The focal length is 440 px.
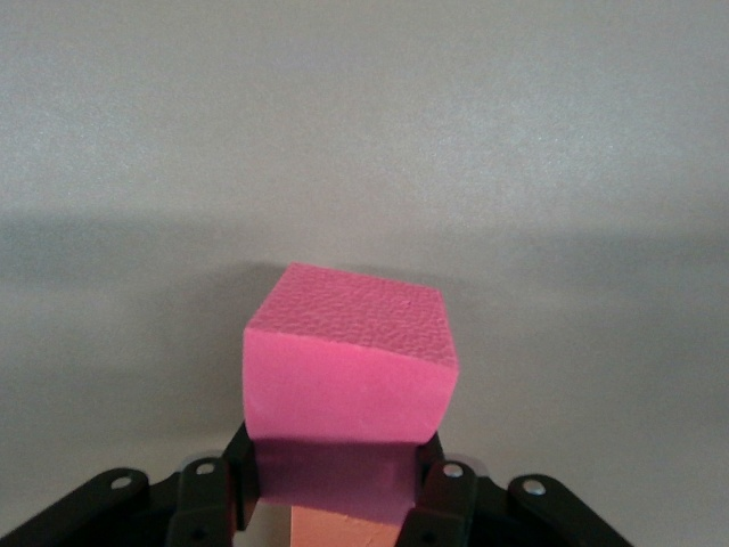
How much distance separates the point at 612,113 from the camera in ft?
0.703

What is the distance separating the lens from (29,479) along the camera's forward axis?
0.215 m

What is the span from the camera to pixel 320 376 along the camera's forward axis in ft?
0.412

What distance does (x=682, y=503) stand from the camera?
0.263 m

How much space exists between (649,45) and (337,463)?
9.24 inches

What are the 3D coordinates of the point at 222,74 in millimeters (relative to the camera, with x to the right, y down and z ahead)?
(-64, -89, 192)

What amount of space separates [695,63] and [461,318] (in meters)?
0.169

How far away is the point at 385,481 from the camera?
0.451 ft

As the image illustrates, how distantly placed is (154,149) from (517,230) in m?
0.175

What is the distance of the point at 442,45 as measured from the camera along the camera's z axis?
7.86 inches

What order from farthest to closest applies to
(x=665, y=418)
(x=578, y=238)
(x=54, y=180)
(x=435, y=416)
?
(x=665, y=418) → (x=578, y=238) → (x=54, y=180) → (x=435, y=416)

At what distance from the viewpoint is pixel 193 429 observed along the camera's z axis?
22.0 centimetres

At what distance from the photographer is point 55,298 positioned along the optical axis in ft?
0.660

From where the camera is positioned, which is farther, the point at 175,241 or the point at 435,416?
the point at 175,241

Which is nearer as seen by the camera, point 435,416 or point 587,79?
point 435,416

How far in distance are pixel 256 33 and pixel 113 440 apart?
0.668 feet

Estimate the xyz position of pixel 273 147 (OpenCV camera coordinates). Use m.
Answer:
(-0.043, -0.059, 0.200)
